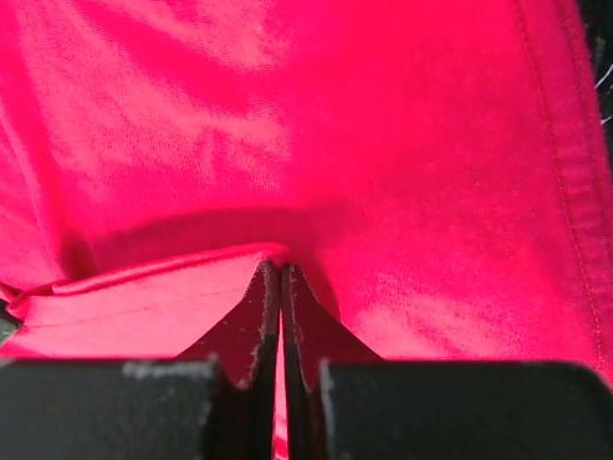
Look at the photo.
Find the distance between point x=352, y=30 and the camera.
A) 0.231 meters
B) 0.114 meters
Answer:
B
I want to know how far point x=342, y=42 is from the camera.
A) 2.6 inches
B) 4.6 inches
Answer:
B
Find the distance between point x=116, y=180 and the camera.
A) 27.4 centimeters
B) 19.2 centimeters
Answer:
B
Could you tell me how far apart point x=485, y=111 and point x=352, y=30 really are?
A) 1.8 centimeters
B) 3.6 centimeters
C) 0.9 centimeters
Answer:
B
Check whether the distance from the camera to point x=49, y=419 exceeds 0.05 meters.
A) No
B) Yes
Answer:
A
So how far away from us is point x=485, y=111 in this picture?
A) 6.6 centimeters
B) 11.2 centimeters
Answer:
B
